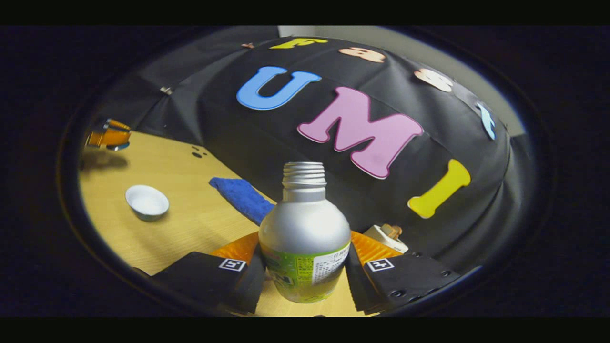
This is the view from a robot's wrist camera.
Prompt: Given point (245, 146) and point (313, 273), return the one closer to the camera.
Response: point (313, 273)

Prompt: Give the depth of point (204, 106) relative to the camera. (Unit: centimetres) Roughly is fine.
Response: 46

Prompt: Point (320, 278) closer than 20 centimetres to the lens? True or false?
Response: true

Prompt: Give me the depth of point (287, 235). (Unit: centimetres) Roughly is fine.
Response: 8

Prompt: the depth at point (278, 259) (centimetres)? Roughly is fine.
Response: 8

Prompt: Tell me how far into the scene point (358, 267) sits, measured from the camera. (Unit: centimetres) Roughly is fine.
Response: 8

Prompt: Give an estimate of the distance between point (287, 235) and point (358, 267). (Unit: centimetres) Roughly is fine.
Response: 5

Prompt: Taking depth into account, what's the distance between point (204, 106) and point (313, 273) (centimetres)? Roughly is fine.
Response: 69

